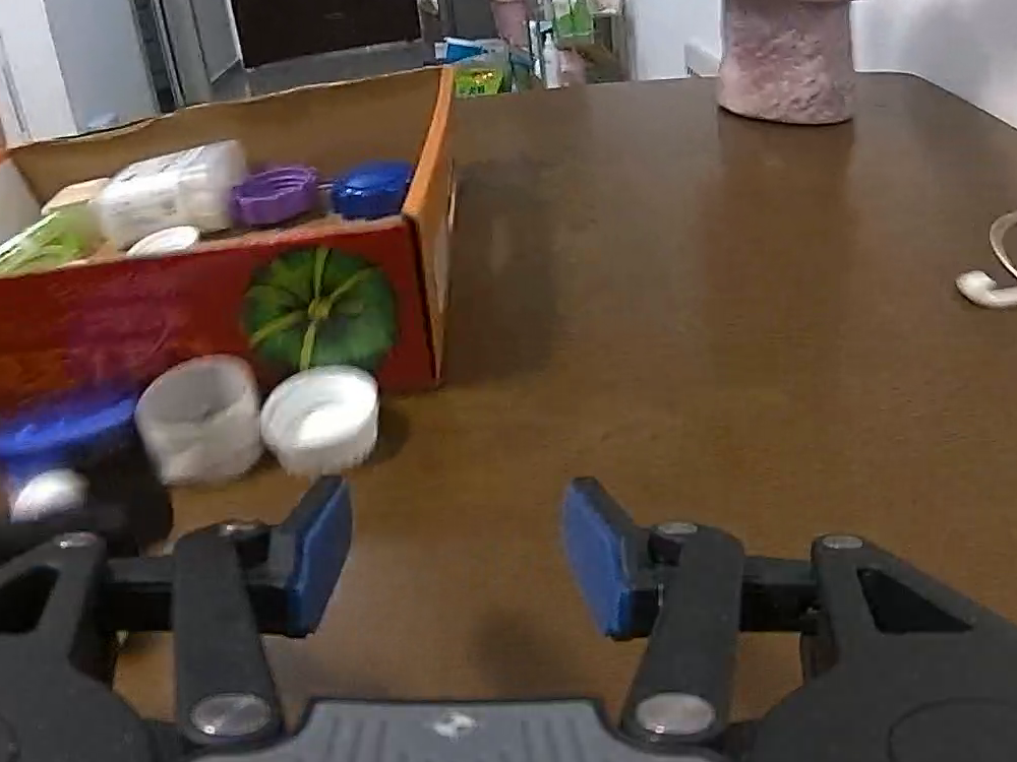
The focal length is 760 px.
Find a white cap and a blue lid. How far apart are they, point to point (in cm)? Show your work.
White cap: at (320, 421), depth ~ 25.1 cm
Blue lid: at (59, 436), depth ~ 23.1 cm
Offset across the image ~ 9.0 cm
Depth offset = 25.1 - 23.1 = 2.0 cm
Distance = sqrt(offset across the image**2 + depth offset**2) = sqrt(9.0**2 + 2.0**2) = 9.2 cm
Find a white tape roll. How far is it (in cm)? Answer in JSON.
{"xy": [201, 421], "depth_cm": 25.6}
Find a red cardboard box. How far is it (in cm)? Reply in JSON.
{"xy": [130, 334], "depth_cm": 27.4}
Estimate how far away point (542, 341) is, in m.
0.305
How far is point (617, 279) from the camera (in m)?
0.340
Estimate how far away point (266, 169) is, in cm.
47.0
